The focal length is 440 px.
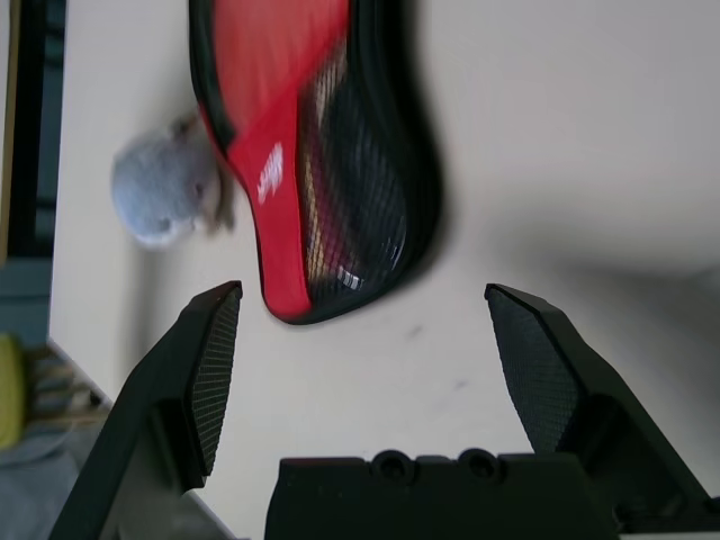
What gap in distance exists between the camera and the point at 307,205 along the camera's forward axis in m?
0.226

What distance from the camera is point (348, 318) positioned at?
9.48 inches

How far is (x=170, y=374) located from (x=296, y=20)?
0.647 ft

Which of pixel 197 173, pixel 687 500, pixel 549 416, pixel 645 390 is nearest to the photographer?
pixel 687 500

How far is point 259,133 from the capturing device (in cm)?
24.7

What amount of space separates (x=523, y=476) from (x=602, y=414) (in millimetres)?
30

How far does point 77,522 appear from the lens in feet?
0.198

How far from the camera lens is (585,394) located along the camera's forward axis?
82 millimetres

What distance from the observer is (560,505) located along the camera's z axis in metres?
0.059

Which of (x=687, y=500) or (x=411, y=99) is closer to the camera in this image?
(x=687, y=500)

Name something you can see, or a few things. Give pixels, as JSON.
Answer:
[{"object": "black mesh pocket", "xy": [360, 170]}]

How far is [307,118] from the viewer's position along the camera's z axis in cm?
22.0

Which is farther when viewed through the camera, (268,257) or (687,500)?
(268,257)

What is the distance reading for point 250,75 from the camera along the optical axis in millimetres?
249

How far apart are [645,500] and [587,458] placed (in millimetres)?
15

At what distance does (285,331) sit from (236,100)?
14.3 centimetres

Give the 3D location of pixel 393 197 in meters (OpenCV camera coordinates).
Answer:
(0.017, -0.031, 0.191)

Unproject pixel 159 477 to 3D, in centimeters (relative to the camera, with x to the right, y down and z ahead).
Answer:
(-3.5, 3.7, 7.8)
